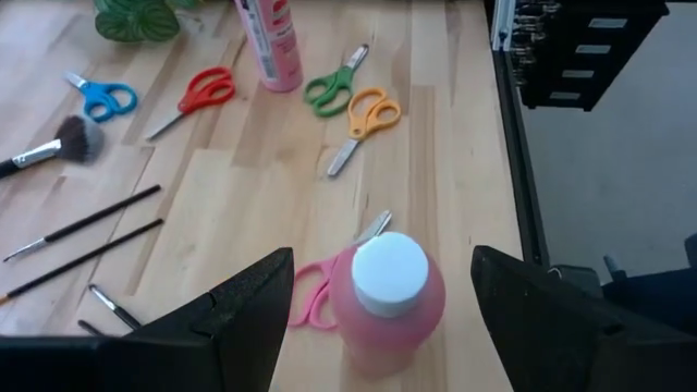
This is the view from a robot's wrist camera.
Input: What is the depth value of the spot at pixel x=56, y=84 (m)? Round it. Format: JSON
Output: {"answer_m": 0.43}
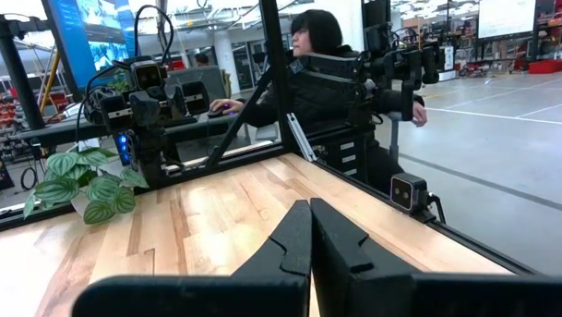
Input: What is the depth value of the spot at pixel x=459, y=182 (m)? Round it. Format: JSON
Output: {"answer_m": 2.30}
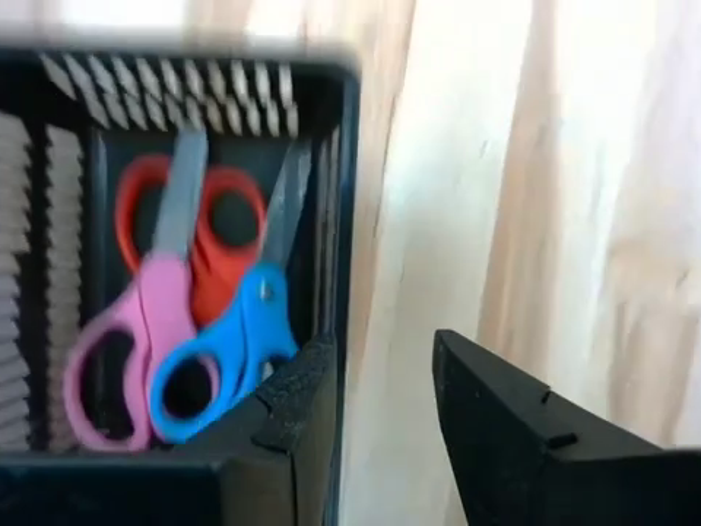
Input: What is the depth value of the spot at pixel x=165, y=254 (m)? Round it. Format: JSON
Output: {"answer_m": 0.16}
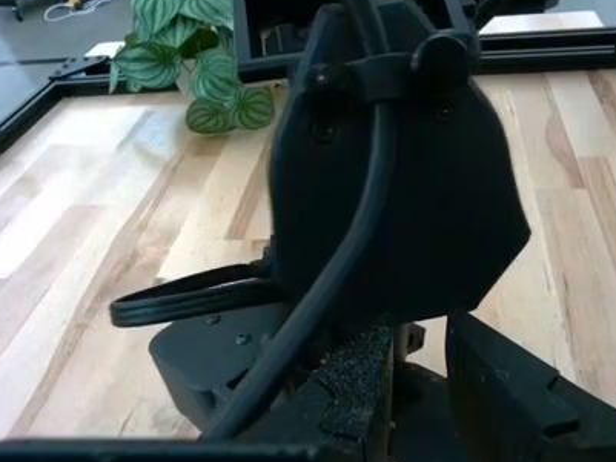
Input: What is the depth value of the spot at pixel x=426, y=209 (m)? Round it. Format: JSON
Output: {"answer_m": 0.11}
